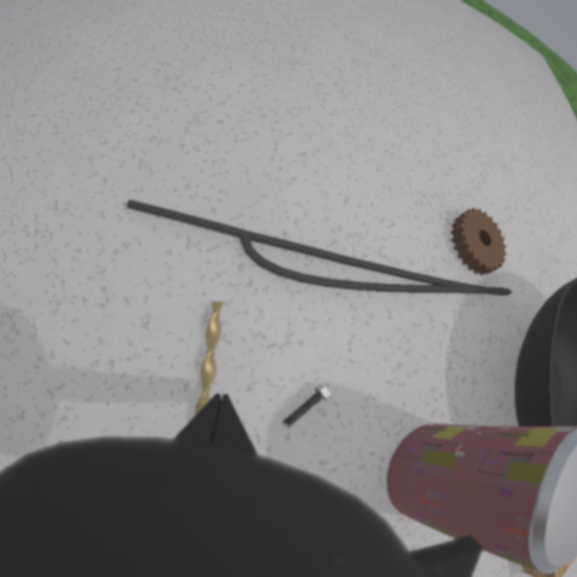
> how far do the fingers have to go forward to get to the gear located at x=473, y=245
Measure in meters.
0.065 meters
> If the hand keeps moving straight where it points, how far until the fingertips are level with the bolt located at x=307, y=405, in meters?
0.023 meters
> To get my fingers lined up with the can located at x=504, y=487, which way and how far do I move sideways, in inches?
Right: 4.5 inches
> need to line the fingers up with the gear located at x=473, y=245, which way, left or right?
Right
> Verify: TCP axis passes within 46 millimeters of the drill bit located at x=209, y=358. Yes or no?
Yes
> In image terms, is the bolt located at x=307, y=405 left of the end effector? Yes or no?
No
